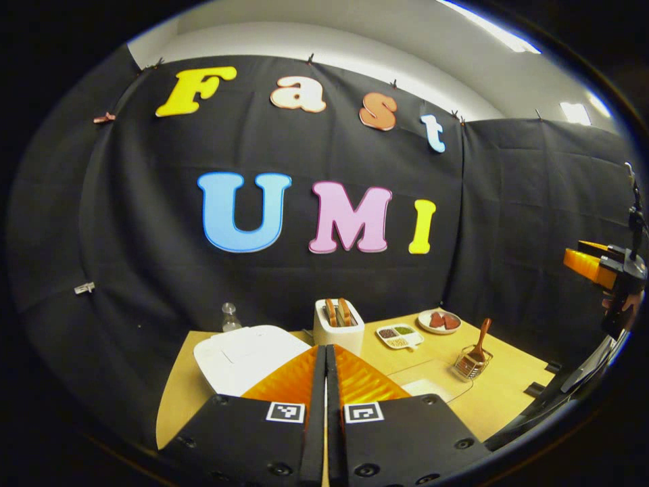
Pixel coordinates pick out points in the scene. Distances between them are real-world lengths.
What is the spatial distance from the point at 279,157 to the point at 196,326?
79.2 centimetres

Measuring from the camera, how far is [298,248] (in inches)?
31.25

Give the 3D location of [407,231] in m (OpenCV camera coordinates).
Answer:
(0.376, -0.063, 0.930)

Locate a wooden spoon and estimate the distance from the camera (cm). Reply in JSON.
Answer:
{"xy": [482, 333], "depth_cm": 47.0}

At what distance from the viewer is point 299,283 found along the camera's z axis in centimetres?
81.3

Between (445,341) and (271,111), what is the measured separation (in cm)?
121.7

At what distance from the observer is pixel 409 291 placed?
998 mm

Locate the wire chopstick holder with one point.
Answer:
(471, 365)

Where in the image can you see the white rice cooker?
(247, 353)

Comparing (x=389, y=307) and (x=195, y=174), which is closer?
(x=195, y=174)

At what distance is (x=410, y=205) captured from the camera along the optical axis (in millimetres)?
922

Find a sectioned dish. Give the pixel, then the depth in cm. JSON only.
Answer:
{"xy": [397, 333], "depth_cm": 70.9}

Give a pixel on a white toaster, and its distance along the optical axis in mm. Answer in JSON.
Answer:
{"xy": [338, 325], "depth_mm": 587}

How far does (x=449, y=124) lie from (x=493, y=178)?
477 mm

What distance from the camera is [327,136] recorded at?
77.3cm

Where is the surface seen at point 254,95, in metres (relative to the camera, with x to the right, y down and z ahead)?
(-0.274, -0.672, 0.631)

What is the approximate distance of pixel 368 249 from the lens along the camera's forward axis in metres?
0.868

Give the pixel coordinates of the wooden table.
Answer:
(500, 399)

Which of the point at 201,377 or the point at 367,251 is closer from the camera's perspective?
the point at 201,377

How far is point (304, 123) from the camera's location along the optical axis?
0.730m

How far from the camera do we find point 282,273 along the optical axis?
0.782 m

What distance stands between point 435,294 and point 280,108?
4.264 feet

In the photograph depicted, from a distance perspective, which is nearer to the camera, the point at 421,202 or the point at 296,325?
the point at 296,325
